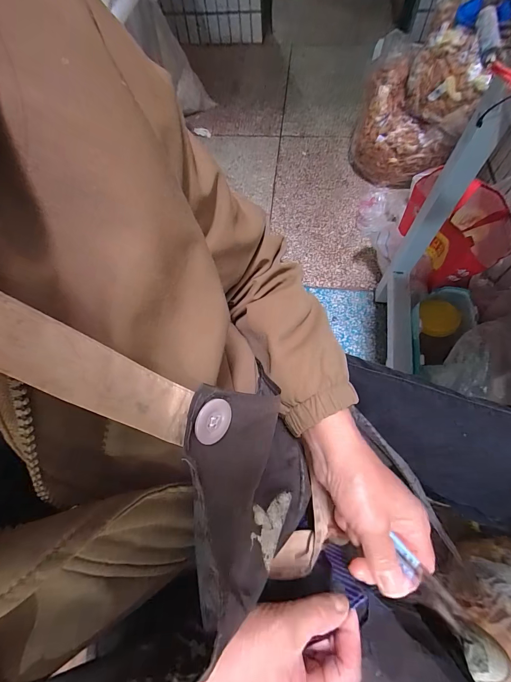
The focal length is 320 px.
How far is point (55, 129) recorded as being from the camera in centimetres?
11.1

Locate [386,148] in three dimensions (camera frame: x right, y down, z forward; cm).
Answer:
(47.5, -69.5, 114.1)

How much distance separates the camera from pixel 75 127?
4.38 inches

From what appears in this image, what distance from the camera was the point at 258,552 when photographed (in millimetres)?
241

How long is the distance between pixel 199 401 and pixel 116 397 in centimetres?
4.3

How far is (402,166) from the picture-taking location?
1.176 meters

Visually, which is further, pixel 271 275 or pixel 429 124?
pixel 429 124

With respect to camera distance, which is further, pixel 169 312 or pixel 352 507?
pixel 352 507

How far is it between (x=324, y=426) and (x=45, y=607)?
0.681 ft

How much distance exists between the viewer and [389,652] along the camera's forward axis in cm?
27.2

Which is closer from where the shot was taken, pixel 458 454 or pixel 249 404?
pixel 249 404

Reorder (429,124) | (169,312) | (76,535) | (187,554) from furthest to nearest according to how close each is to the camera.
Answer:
(429,124), (187,554), (169,312), (76,535)

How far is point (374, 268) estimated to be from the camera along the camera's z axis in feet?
3.642

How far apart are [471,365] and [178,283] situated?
0.797 m

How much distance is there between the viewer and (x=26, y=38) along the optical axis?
0.328 feet

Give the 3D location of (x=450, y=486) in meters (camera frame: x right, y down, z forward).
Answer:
(0.201, 0.150, 0.326)

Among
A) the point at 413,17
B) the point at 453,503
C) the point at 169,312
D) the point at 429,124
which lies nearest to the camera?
the point at 169,312

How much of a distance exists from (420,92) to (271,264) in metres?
1.172

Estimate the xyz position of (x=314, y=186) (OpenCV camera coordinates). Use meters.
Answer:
(0.247, -0.647, 1.320)

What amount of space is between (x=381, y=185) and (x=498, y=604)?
1314 mm

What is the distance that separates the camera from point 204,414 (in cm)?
16.6

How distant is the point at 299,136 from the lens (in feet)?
4.766

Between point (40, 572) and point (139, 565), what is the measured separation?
0.199 feet
